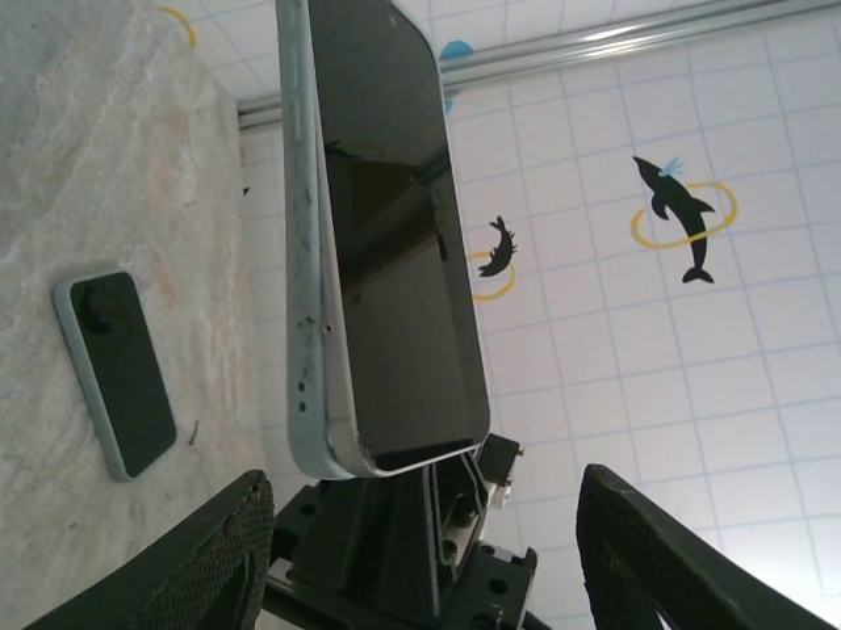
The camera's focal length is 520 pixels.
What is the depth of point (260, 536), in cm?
8.7
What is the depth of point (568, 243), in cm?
67.6
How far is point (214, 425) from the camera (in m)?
0.507
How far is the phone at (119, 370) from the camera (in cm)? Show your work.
Physical size ≈ 14.5 cm
Edges: (88, 275), (150, 464)
Size in the image = √((150 − 88)² + (464 − 275)²) = 199 px
Distance from the camera = focal length × physical size ÷ size in the image = 520 × 14.5 ÷ 199 = 37.9 cm
